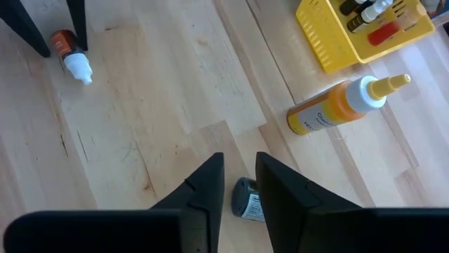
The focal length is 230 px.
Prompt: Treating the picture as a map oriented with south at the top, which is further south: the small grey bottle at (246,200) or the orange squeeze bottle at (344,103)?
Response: the orange squeeze bottle

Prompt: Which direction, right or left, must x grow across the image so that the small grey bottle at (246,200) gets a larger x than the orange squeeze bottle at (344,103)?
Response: left

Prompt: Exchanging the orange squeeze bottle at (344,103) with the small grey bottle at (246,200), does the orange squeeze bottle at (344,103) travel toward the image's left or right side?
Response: left

